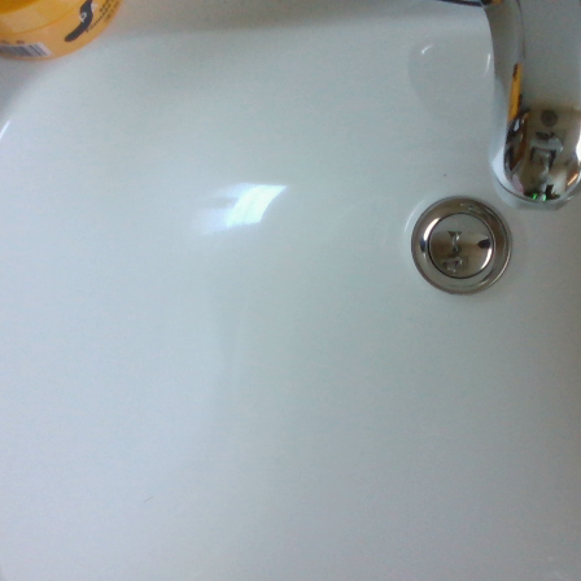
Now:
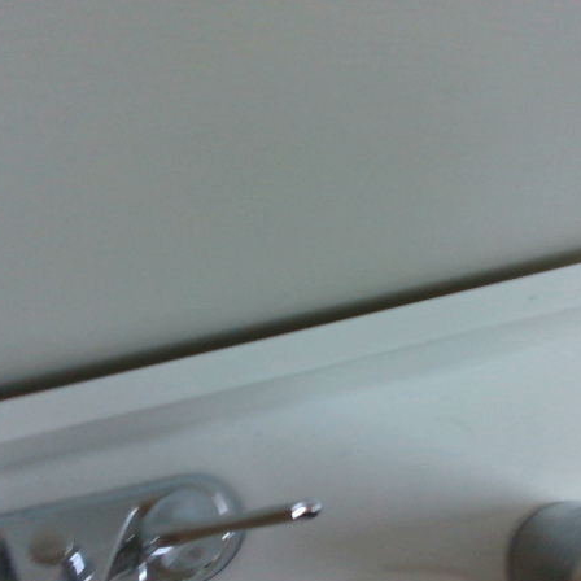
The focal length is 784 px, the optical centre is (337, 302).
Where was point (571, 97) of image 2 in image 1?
out of view
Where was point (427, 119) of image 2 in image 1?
out of view
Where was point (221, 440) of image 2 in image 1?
out of view
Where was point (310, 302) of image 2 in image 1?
out of view
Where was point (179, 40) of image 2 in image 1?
out of view
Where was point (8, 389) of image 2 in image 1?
out of view
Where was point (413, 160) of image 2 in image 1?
out of view
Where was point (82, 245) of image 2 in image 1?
out of view
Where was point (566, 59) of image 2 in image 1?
out of view
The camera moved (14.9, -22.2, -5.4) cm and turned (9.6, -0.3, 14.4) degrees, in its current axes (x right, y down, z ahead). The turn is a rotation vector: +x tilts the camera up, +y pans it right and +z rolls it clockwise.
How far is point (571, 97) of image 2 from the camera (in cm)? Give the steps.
In image 1: out of view, so can't triangulate
Depth ≈ 23.2 cm
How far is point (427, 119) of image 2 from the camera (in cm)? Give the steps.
In image 1: out of view, so can't triangulate
Depth ≈ 22.7 cm
